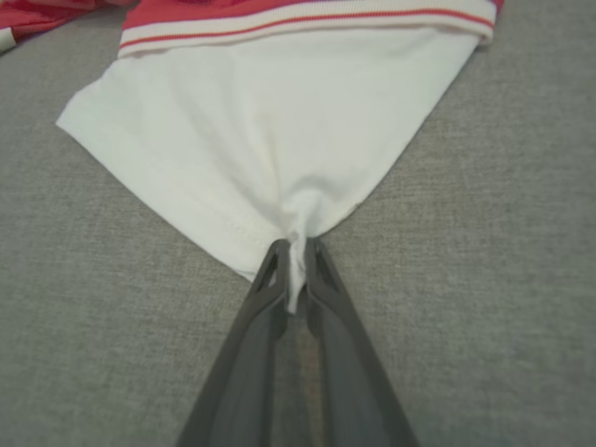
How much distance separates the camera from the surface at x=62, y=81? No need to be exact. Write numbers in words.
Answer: Seventeen centimetres.
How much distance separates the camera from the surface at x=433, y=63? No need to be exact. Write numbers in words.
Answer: Eleven centimetres.
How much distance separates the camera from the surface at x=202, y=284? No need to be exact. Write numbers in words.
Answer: Ten centimetres.
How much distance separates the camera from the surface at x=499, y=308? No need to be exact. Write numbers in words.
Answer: Eight centimetres.
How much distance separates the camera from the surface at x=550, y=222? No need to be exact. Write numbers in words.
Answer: Eight centimetres.
